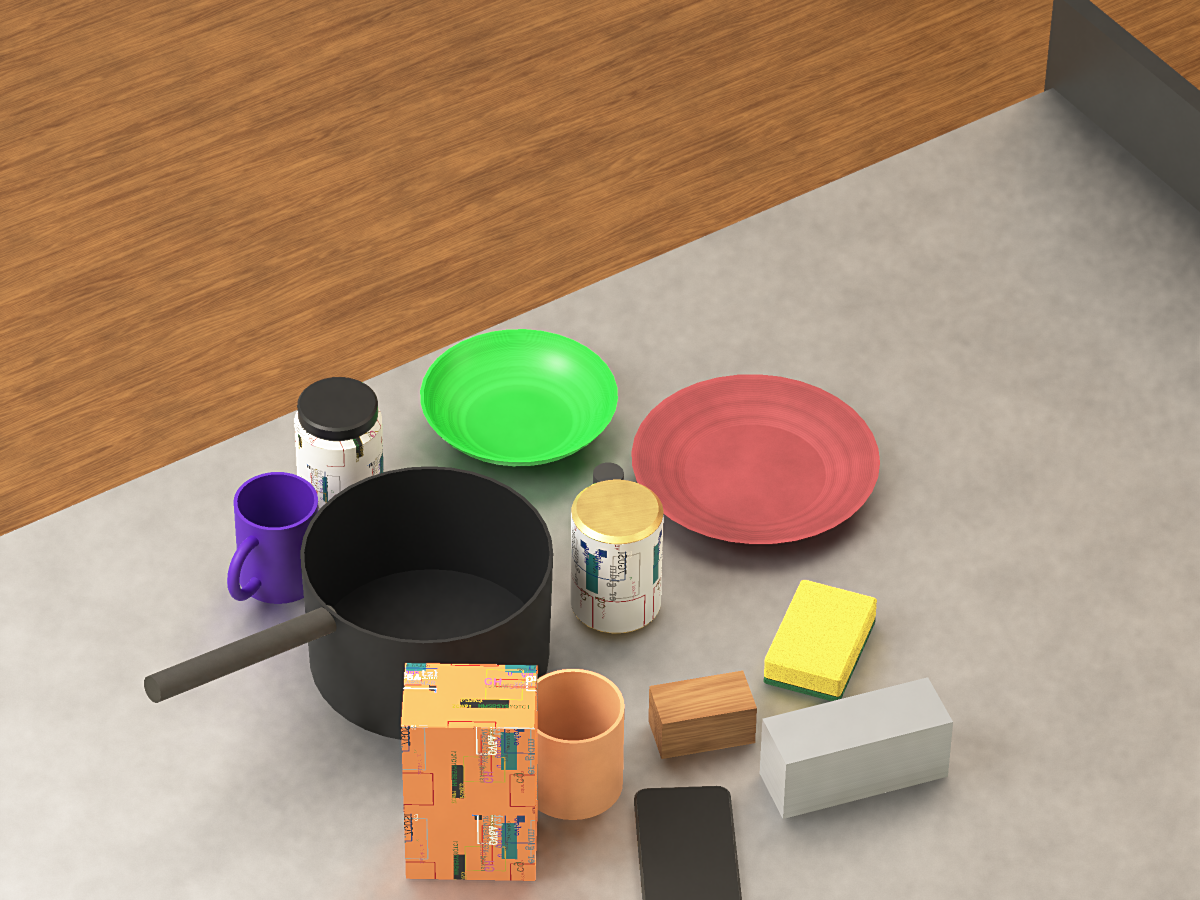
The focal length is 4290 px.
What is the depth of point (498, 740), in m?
3.19
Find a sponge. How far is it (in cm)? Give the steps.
Location: (820, 640)
Endpoints: (781, 623), (858, 657)
Span in pixels = sqrt((858 - 781)^2 + (657 - 623)^2) = 84 px
Real span ≈ 6.9 cm
Distance from the camera = focal length * real span / span in pixels = 4290 * 6.9 / 84 = 352.4 cm
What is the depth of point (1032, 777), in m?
3.38
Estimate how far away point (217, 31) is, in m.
5.39
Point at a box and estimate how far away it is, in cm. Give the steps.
Location: (470, 771)
Endpoints: (403, 772), (536, 772)
Span in pixels = 536 - 403 = 133 px
Real span ≈ 10.0 cm
Distance from the camera = focal length * real span / span in pixels = 4290 * 10.0 / 133 = 322.6 cm
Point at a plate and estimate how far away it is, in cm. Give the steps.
Location: (756, 458)
Endpoints: (632, 459), (879, 459)
Span in pixels = 879 - 632 = 247 px
Real span ≈ 20.8 cm
Distance from the camera = focal length * real span / span in pixels = 4290 * 20.8 / 247 = 361.3 cm
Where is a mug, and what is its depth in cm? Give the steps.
Location: (270, 537)
Endpoints: (267, 602), (279, 472)
Span in pixels = sqrt((279 - 267)^2 + (602 - 472)^2) = 131 px
Real span ≈ 10.6 cm
Distance from the camera = focal length * real span / span in pixels = 4290 * 10.6 / 131 = 347.1 cm
